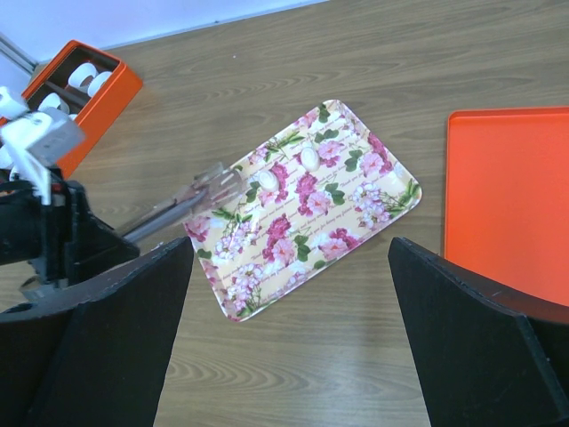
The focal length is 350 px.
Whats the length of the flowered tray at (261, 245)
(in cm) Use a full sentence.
Based on the photo, the length of the flowered tray at (261, 245) is estimated at 29.7 cm.
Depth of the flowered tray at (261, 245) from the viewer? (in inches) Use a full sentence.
In this image, the depth of the flowered tray at (261, 245) is roughly 18.8 in.
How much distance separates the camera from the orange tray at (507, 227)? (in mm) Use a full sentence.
Measured from the camera, the orange tray at (507, 227) is 394 mm away.
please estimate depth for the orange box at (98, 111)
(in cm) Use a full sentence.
In camera coordinates, the orange box at (98, 111) has a depth of 64.3 cm.
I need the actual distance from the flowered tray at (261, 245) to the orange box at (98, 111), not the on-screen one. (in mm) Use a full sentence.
The flowered tray at (261, 245) and the orange box at (98, 111) are 429 mm apart.
